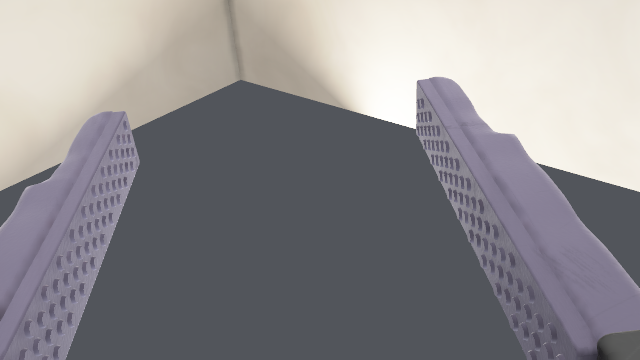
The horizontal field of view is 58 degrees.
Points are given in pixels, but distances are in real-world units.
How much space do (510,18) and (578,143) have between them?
1.519 feet

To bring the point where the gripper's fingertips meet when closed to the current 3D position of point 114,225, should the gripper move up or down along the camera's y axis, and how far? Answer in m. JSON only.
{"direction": "down", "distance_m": 0.028}

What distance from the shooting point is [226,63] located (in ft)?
9.25

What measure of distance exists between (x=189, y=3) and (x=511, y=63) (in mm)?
1417

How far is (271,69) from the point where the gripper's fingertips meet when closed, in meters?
2.62

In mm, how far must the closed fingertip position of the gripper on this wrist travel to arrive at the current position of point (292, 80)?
2543

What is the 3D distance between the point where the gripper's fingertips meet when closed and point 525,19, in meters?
1.85

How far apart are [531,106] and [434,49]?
40.0cm

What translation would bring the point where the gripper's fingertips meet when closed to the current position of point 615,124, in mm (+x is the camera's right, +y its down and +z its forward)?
(923, -154, 1624)

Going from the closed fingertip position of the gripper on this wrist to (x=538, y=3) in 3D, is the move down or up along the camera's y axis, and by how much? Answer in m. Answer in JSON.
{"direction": "up", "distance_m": 0.523}

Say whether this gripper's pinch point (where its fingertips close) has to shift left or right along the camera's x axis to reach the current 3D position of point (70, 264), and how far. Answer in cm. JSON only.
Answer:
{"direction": "left", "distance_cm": 3.6}

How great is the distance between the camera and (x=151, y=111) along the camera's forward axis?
8.432 feet

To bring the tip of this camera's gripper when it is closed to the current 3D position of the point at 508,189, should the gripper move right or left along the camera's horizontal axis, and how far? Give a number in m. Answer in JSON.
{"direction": "right", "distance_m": 0.049}

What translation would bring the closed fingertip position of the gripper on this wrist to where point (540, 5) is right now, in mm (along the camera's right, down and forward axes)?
(687, -517, 1610)

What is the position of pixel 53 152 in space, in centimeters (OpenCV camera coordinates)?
(-104.4, -10.8, 227.8)

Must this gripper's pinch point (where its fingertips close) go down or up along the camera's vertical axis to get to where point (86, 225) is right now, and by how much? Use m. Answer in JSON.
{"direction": "down", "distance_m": 0.027}

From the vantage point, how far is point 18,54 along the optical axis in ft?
6.79

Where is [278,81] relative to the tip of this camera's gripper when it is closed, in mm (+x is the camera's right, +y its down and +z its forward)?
(-183, -447, 2569)

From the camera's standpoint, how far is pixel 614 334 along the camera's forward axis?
3.07 inches

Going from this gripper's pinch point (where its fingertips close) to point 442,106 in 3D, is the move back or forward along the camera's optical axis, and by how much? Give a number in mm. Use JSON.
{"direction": "back", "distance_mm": 20}
